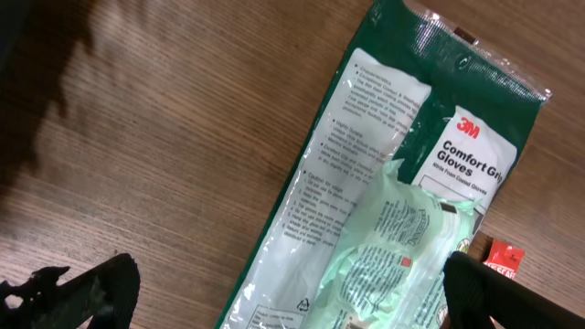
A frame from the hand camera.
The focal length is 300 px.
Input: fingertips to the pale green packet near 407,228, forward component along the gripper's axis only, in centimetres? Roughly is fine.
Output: approx. 5 centimetres
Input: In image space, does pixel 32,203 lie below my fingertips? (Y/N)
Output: N
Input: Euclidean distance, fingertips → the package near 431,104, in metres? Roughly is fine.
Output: approx. 0.14 metres
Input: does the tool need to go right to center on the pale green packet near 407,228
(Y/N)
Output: Y
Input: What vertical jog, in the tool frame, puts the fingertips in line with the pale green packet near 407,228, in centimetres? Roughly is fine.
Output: down: 2 centimetres
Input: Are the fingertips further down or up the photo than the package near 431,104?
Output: down
